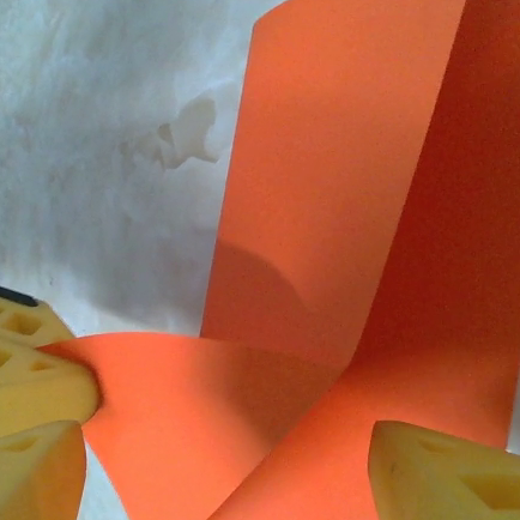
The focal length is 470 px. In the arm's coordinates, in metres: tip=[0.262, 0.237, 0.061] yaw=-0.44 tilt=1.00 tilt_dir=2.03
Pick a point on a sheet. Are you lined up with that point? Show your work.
Sheet: pixel (357, 191)
Spot straight below the gripper: (274, 435)
Offset right in the image ~ 0.002 m
Offset up in the image ~ 0.059 m
Image right, in the arm's axes = (cos(yaw), sin(yaw)) = (cos(-0.44), sin(-0.44)) = (0.905, -0.426)
Image up, in the arm's axes = (-sin(yaw), cos(yaw)) = (0.426, 0.905)
Move = offset right * image right + offset up * image up = 0.002 * (0.905, -0.426) + 0.059 * (0.426, 0.905) = (0.027, 0.053) m
New position = tip + move = (0.262, 0.237) + (0.027, 0.053) = (0.289, 0.290) m
Distance to move = sqrt(0.027**2 + 0.053**2) = 0.059 m
Lined up (within 0.02 m)? 0.059 >= 0.02, so no
